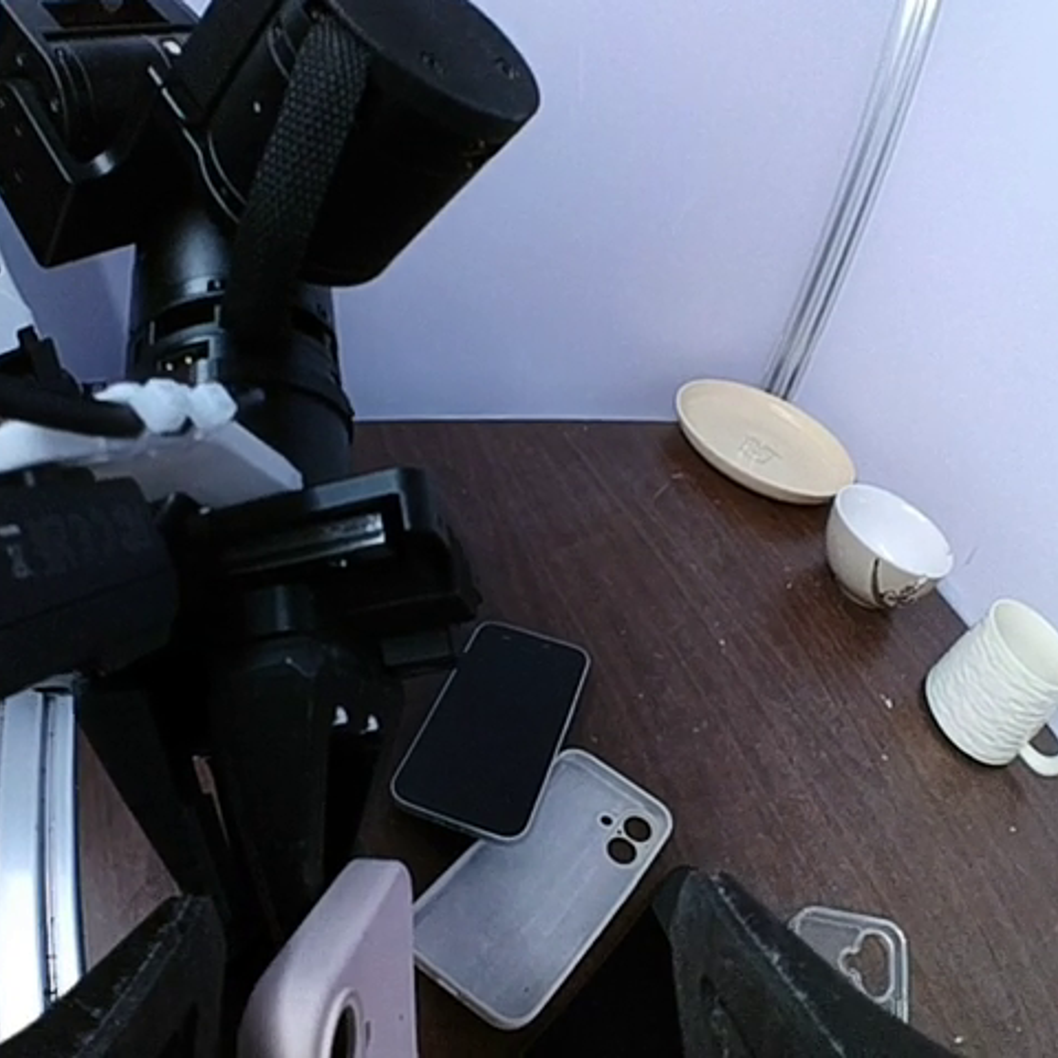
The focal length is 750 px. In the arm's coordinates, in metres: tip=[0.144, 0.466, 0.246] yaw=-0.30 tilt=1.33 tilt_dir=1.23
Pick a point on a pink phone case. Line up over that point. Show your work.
Pink phone case: pixel (333, 997)
Spot straight below the gripper: (402, 1014)
Offset right in the picture: about -0.014 m
Offset up in the picture: about -0.006 m (as if seen from straight overhead; perspective puts the point's pixel above the landing spot)
Picture right, in the arm's axes = (cos(yaw), sin(yaw)) = (cos(-0.30), sin(-0.30)) = (0.955, -0.296)
Picture up, in the arm's axes = (-sin(yaw), cos(yaw)) = (0.296, 0.955)
Move = offset right * picture right + offset up * picture up = -0.014 * (0.955, -0.296) + (-0.006) * (0.296, 0.955) = (-0.015, -0.002) m
Goal = tip + move = (0.144, 0.466) + (-0.015, -0.002) = (0.129, 0.464) m
Length of the move = sqrt((-0.015)^2 + (-0.002)^2) = 0.015 m
Already lined up (within 0.02 m)? 0.015 < 0.02, so yes
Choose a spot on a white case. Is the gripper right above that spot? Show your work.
White case: pixel (510, 920)
Spot straight below the gripper: (402, 1014)
Offset right in the picture: about 0.071 m
Offset up in the picture: about 0.096 m
Picture right, in the arm's axes = (cos(yaw), sin(yaw)) = (cos(-0.30), sin(-0.30)) = (0.955, -0.296)
Picture up, in the arm's axes = (-sin(yaw), cos(yaw)) = (0.296, 0.955)
Move = offset right * picture right + offset up * picture up = 0.071 * (0.955, -0.296) + 0.096 * (0.296, 0.955) = (0.096, 0.071) m
Goal = tip + move = (0.144, 0.466) + (0.096, 0.071) = (0.240, 0.537) m
Length of the move = sqrt(0.096^2 + 0.071^2) = 0.119 m
Lined up (within 0.02 m)? 0.119 >= 0.02, so no
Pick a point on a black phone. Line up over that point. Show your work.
Black phone: pixel (472, 772)
Spot straight below the gripper: (402, 1014)
Offset right in the picture: about 0.052 m
Offset up in the picture: about 0.172 m
Picture right, in the arm's axes = (cos(yaw), sin(yaw)) = (cos(-0.30), sin(-0.30)) = (0.955, -0.296)
Picture up, in the arm's axes = (-sin(yaw), cos(yaw)) = (0.296, 0.955)
Move = offset right * picture right + offset up * picture up = 0.052 * (0.955, -0.296) + 0.172 * (0.296, 0.955) = (0.101, 0.149) m
Goal = tip + move = (0.144, 0.466) + (0.101, 0.149) = (0.245, 0.615) m
Length of the move = sqrt(0.101^2 + 0.149^2) = 0.180 m
Already lined up (within 0.02 m)? 0.180 >= 0.02, so no
